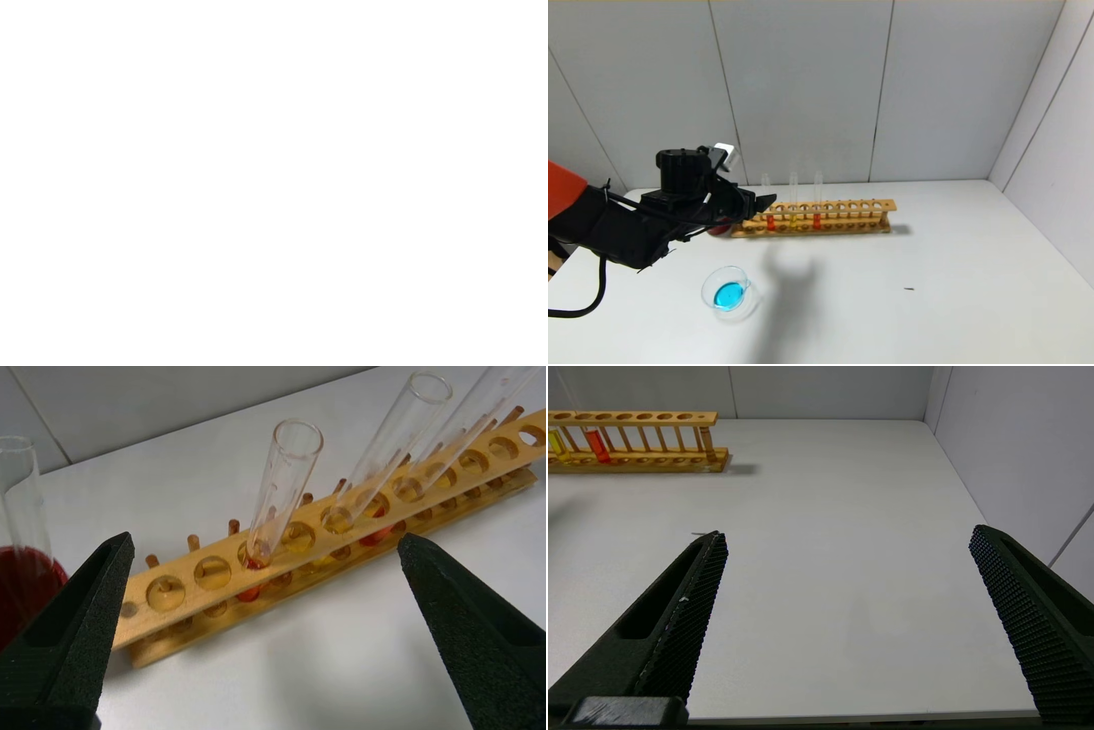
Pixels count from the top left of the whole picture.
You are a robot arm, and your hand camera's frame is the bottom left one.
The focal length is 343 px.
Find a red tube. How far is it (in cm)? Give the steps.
Location: (281, 490)
Endpoints: (261, 484), (300, 500)
Size in the image = √((300 − 261)² + (500 − 484)²) = 42 px
Real size ≈ 1.8 cm
Depth = focal length × real size ÷ size in the image = 343 × 1.8 ÷ 42 = 14.7 cm
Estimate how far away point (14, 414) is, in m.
0.284
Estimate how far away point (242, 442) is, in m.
0.367
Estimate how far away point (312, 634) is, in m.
0.281
